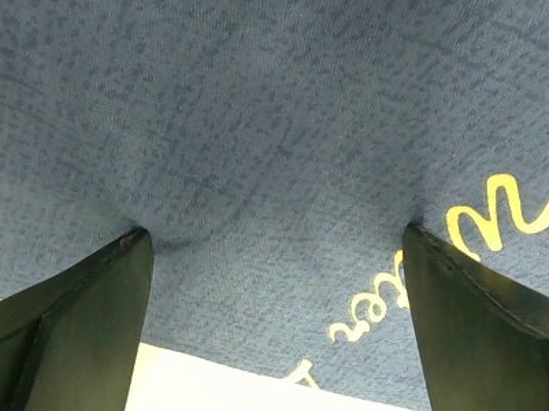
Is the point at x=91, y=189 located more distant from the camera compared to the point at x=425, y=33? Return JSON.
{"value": true}
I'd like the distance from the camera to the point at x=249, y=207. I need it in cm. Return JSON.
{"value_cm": 13.3}
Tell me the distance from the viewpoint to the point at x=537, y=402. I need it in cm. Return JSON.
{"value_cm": 7.3}
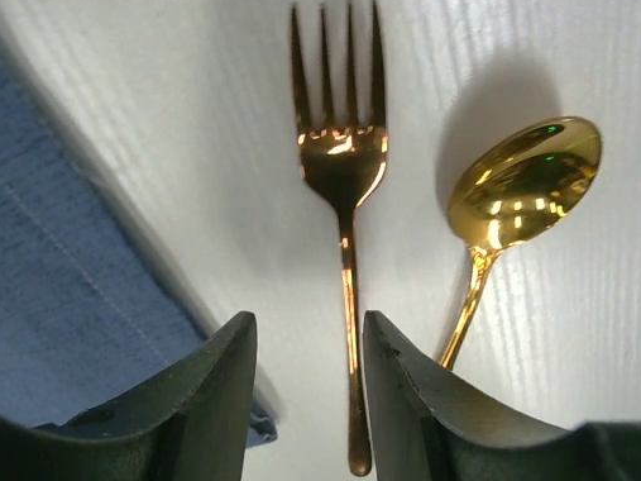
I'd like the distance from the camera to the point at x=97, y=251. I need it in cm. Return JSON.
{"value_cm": 15.1}
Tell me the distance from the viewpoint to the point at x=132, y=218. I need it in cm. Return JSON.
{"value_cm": 14.7}
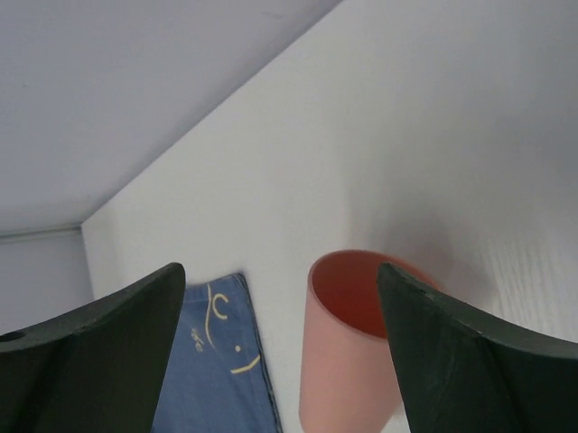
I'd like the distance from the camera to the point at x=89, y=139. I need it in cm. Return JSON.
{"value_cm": 42.4}
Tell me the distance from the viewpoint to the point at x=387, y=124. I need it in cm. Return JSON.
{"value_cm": 24.3}
